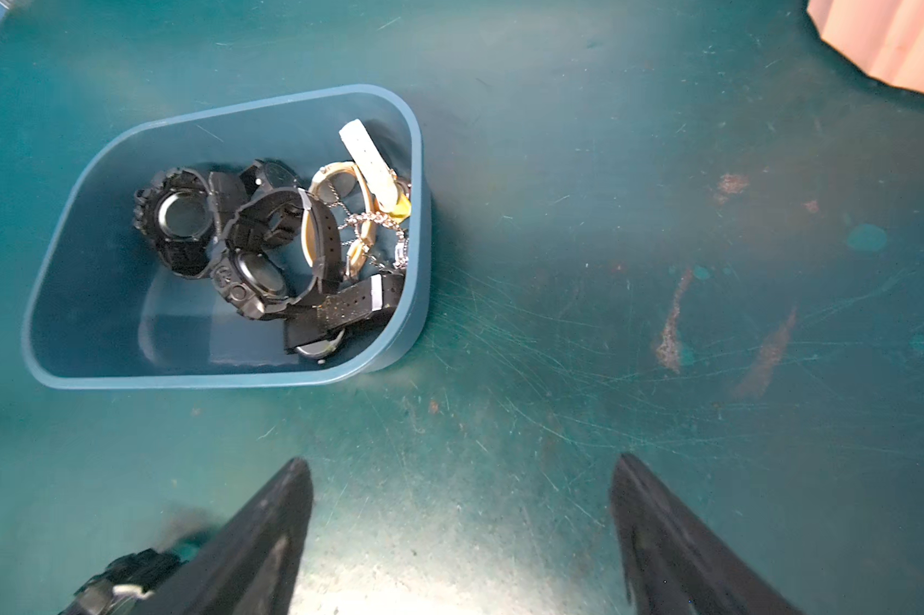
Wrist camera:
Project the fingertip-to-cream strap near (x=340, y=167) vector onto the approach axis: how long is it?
197 mm

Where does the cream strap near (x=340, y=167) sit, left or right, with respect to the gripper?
Left

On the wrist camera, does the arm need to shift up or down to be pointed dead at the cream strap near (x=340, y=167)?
Up

